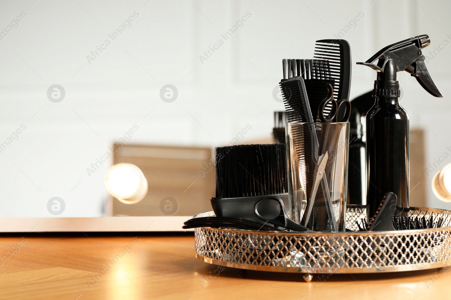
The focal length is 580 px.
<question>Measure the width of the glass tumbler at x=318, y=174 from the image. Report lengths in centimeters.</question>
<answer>6.5 centimeters</answer>
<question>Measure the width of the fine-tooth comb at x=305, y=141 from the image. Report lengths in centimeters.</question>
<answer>2.5 centimeters</answer>
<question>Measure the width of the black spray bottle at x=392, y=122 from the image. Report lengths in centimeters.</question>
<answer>5.2 centimeters</answer>
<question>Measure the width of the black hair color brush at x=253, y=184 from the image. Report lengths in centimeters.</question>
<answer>10.5 centimeters</answer>
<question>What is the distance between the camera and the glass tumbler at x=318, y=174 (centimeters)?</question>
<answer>63.2 centimeters</answer>
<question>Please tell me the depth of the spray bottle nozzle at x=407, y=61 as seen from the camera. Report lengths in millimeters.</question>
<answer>715 millimeters</answer>
